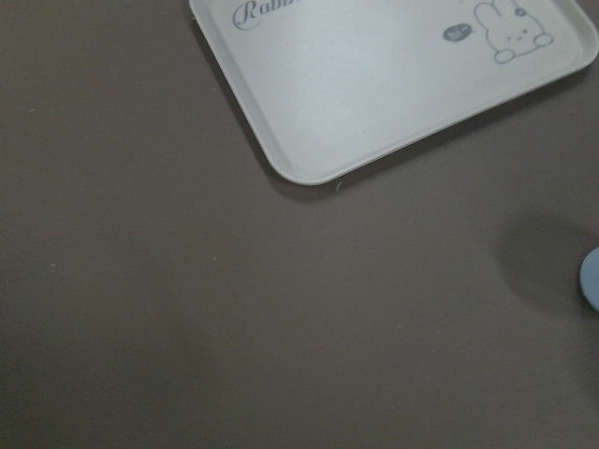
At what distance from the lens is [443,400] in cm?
30.0

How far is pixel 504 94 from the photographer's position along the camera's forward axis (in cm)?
36.1

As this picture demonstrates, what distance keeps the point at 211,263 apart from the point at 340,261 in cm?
9.5

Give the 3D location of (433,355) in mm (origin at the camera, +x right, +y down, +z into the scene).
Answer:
(94, 91, 307)

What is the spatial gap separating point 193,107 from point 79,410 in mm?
239

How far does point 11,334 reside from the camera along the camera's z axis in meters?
0.307

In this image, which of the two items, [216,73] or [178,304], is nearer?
[178,304]

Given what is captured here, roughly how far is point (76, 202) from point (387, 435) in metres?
0.283

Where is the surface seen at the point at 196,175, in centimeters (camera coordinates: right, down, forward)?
(-8.1, -4.0, 34.0)

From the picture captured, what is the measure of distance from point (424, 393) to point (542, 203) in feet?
0.567

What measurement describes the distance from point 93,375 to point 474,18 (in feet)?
1.380

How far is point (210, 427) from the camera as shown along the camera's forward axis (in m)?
0.293

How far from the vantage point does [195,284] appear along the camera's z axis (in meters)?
0.318

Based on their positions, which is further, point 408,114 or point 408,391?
point 408,114

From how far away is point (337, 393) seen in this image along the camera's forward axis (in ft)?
0.984

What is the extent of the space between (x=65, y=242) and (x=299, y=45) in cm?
24.7

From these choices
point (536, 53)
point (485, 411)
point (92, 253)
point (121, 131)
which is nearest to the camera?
point (485, 411)

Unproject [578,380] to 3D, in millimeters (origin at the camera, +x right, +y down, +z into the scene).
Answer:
(196, 108, 304)

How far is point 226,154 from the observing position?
1.132ft

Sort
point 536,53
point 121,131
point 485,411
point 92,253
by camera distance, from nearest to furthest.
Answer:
point 485,411, point 92,253, point 121,131, point 536,53

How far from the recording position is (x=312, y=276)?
321 millimetres

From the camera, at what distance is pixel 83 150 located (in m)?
0.344

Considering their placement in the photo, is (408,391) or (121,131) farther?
(121,131)
